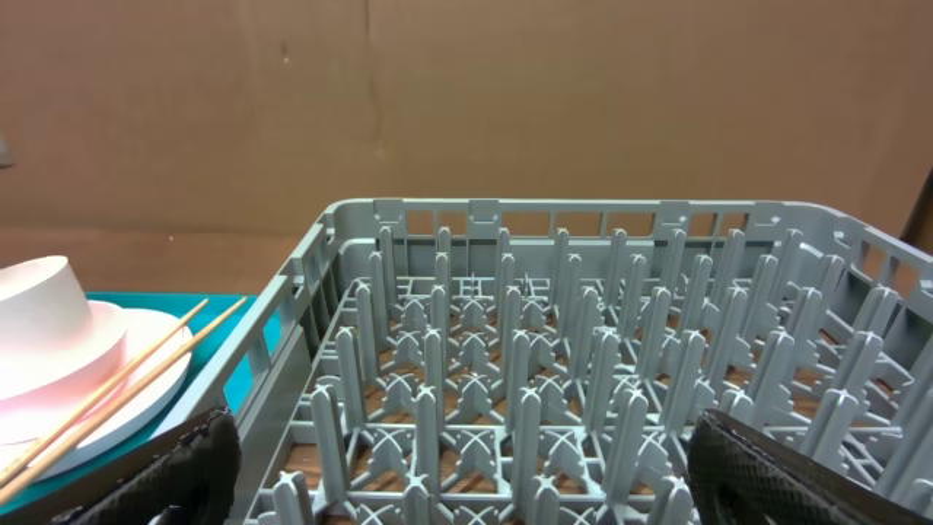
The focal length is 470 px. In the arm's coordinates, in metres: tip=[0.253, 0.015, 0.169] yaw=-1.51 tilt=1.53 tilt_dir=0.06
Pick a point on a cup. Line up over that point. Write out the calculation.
Cup: pixel (35, 292)
Going straight down, the gripper lands: below the image
Error right in the image ≈ -0.263 m
Error up in the image ≈ 0.178 m
Image right, in the arm's axes = (cos(yaw), sin(yaw)) = (cos(-1.51), sin(-1.51)) = (0.061, -0.998)
Image up, in the arm's axes = (-sin(yaw), cos(yaw)) = (0.998, 0.061)
Move = error right × image right + error up × image up = -0.263 × (0.061, -0.998) + 0.178 × (0.998, 0.061) = (0.162, 0.273) m
New position = tip + move = (0.253, 0.015) + (0.162, 0.273) = (0.415, 0.288) m
Distance to move = √(0.162² + 0.273²) = 0.317 m
Lined up to begin with (within 0.02 m)? 0.317 ≥ 0.02, so no
